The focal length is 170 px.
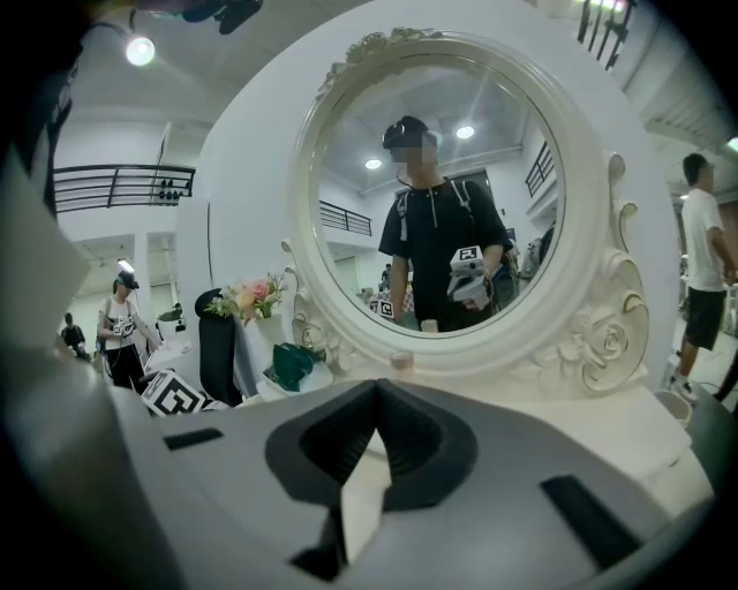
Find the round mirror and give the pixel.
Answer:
(434, 184)

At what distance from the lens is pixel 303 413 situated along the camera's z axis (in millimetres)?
64

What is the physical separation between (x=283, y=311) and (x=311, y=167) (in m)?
0.368

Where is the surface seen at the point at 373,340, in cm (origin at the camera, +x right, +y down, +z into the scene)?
(0.0, 7.9, 28.3)

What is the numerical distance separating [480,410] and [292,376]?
34.1 centimetres

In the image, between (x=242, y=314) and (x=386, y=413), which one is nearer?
(x=386, y=413)

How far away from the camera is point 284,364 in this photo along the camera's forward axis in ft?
1.083

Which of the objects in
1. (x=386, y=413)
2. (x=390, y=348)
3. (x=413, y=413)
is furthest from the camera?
(x=390, y=348)

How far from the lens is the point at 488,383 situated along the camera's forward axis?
0.204m

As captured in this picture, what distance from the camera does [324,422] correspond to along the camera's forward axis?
0.198ft

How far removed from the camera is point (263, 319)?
41.6 cm

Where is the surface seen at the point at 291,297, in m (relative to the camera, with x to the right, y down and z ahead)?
(-0.202, 0.012, 0.405)

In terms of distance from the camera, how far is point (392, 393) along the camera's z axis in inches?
3.47

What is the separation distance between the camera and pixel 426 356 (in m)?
0.240

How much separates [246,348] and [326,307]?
2.549ft

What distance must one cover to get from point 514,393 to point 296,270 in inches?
18.16

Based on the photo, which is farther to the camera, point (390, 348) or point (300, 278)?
point (300, 278)

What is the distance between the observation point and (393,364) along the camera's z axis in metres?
0.209
